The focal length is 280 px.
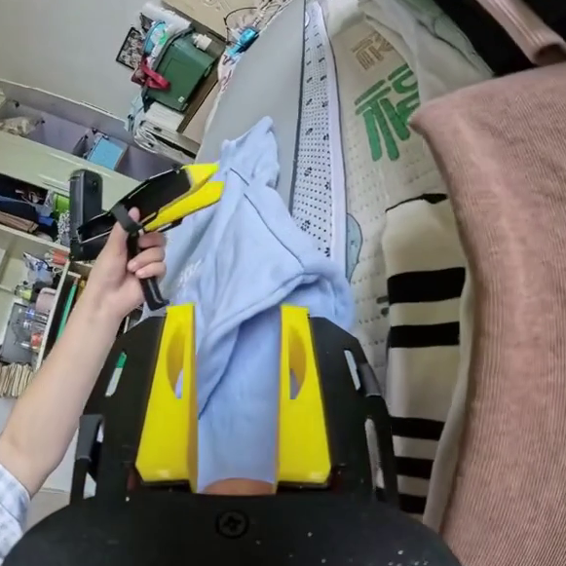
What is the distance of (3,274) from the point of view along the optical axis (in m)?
1.517

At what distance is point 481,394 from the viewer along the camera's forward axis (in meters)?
0.070

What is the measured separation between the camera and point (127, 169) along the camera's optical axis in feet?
6.748

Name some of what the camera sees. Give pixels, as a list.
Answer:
- shirt (245, 268)

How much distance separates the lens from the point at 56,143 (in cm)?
168.1

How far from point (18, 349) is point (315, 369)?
2.320 m

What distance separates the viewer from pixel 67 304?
1.552 m

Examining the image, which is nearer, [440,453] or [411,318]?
[440,453]

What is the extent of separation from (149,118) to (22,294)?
161.8cm

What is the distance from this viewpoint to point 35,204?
1486mm

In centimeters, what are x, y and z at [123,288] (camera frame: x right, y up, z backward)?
(-18.2, -0.4, -28.1)

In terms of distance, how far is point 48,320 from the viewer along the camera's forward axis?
55.75 inches

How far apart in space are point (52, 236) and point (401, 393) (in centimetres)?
232.0

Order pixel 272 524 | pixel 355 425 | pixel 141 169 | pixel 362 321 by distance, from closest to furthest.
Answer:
pixel 272 524
pixel 355 425
pixel 362 321
pixel 141 169

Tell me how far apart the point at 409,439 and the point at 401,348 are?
43mm

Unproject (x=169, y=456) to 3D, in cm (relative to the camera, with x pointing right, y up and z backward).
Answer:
(-2.7, -4.2, -5.5)

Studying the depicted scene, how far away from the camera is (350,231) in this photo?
0.211m

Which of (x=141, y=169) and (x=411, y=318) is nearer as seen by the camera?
(x=411, y=318)
